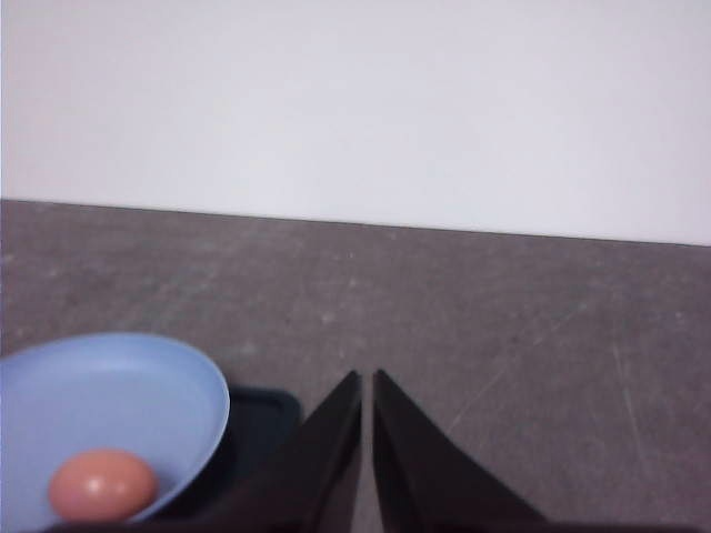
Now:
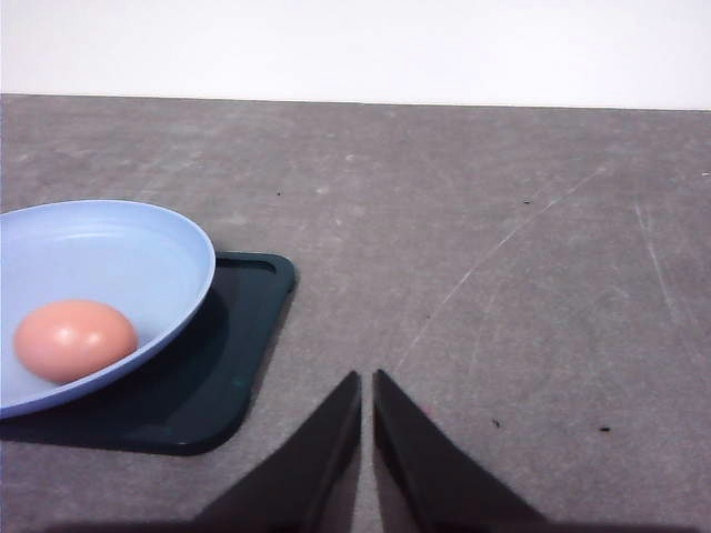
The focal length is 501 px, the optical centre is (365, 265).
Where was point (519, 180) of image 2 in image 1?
[508, 314]
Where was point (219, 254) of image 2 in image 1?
[232, 390]
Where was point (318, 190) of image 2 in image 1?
[323, 318]
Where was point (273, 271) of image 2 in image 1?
[280, 410]
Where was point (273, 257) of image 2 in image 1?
[281, 394]
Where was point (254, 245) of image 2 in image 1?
[264, 378]
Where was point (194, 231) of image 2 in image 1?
[212, 370]
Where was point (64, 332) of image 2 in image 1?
[94, 483]
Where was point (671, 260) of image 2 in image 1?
[645, 409]
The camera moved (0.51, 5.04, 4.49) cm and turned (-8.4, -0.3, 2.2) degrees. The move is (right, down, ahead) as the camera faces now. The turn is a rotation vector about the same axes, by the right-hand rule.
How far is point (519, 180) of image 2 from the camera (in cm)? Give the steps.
Same point in image 1: (508, 314)
Lens distortion: small
With the camera's turn undone = (508, 314) rotated by (8.4, 0.3, -2.2) degrees = (511, 235)
Shift in y = 235 - 180 = 55 px
Pixels from centre = 235 - 265 = -30 px
Depth = (focal length * move down - pixels from centre * move ahead) / shift = (501 * 5.04 - (-30) * 4.49) / 55 = (2525.04 - (-134.7)) / 55 = 2659.74 / 55 = 48.4 cm
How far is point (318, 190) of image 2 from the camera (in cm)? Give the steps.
Same point in image 1: (323, 318)
Lens distortion: small
With the camera's turn undone = (323, 318) rotated by (8.4, 0.3, -2.2) degrees = (326, 246)
Shift in y = 246 - 190 = 56 px
Pixels from centre = 246 - 265 = -19 px
Depth = (focal length * move down - pixels from centre * move ahead) / shift = (501 * 5.04 - (-19) * 4.49) / 56 = (2525.04 - (-85.31)) / 56 = 2610.35 / 56 = 46.6 cm
